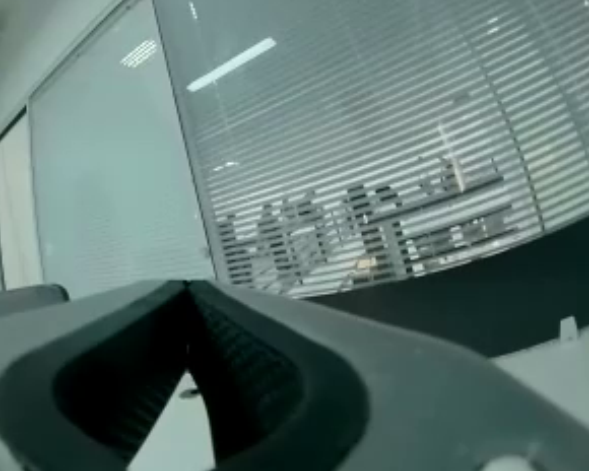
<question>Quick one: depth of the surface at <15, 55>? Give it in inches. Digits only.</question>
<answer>56.6</answer>
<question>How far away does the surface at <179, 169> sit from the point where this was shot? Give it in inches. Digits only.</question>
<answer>40.3</answer>
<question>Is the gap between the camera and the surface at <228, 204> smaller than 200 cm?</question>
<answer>yes</answer>
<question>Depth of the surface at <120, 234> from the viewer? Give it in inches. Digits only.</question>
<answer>46.5</answer>
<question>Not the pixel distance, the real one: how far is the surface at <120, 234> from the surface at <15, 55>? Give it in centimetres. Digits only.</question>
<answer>197.8</answer>
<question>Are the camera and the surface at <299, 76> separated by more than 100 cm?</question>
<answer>no</answer>
